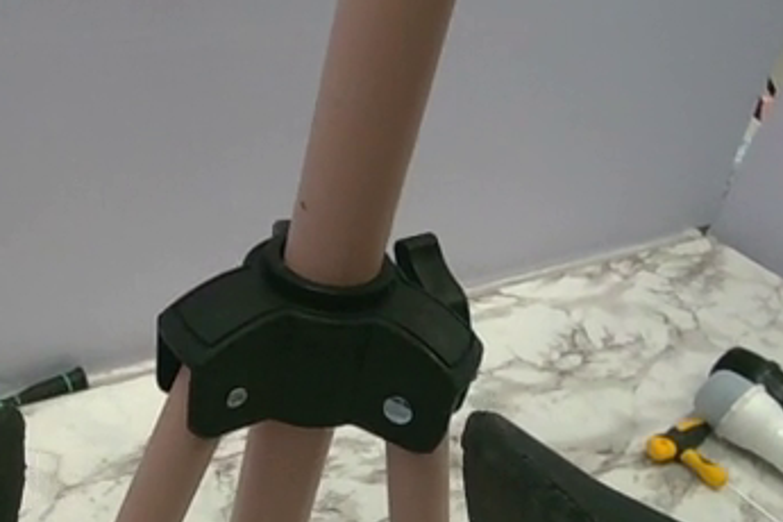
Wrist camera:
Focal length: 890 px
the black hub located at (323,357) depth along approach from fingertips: 2.1 cm
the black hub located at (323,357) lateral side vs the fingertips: right
